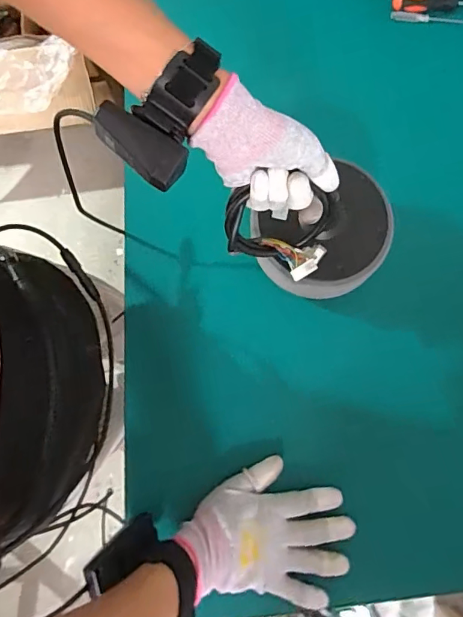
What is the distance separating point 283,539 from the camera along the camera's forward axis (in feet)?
1.632

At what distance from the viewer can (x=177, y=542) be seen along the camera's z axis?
0.470 m

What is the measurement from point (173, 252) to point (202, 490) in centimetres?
25.3

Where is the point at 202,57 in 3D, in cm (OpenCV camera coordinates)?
(-2.0, -16.9, 28.4)

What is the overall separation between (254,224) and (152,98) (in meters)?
0.197

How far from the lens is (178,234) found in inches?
22.08

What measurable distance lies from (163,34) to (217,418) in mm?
400

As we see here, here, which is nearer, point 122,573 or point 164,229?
point 122,573

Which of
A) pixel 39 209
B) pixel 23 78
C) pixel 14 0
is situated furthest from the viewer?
pixel 39 209

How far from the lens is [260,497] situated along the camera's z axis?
0.504 metres

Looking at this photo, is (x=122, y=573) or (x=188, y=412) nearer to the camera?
(x=122, y=573)

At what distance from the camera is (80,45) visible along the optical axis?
28.8cm

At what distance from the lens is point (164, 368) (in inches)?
22.03

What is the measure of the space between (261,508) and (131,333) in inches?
8.88

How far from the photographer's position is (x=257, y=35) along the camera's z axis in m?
0.936

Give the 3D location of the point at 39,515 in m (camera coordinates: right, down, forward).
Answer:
(-0.150, 0.155, 0.418)

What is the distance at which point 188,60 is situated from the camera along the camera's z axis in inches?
11.20

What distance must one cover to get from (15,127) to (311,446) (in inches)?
40.23

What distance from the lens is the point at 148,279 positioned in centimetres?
56.0

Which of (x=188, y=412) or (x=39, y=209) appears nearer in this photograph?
(x=188, y=412)

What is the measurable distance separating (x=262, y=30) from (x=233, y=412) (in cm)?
82.2

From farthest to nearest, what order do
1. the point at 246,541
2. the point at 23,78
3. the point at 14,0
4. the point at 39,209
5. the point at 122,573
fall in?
the point at 39,209, the point at 23,78, the point at 246,541, the point at 122,573, the point at 14,0

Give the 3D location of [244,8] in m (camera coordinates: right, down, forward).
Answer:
(0.027, -0.655, 0.893)
